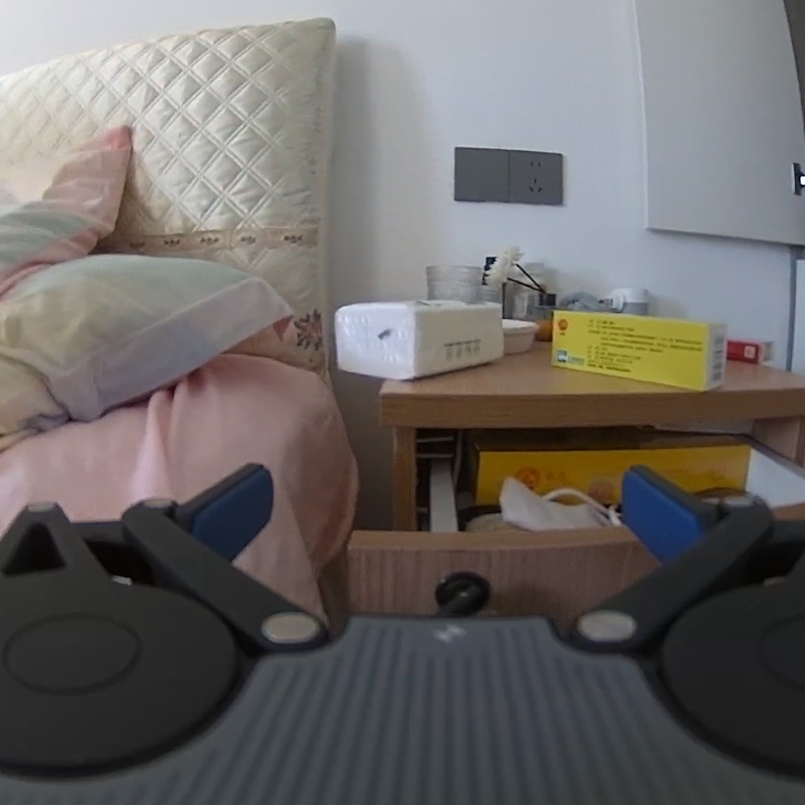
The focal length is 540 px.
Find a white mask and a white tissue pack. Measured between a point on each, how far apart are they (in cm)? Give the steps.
White mask: at (542, 508), depth ≈ 39.5 cm
White tissue pack: at (418, 341), depth ≈ 41.8 cm
Gap across the image ≈ 15.9 cm
Depth gap = 41.8 - 39.5 = 2.3 cm
Total distance = sqrt(gap across the image^2 + depth gap^2) = sqrt(15.9^2 + 2.3^2) = 16.1 cm
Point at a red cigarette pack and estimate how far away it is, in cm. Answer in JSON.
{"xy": [749, 349], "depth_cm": 54.1}
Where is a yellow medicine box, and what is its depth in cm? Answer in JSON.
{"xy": [636, 349], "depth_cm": 43.5}
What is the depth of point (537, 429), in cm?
47.3
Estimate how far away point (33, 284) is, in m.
0.320
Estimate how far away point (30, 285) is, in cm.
31.7
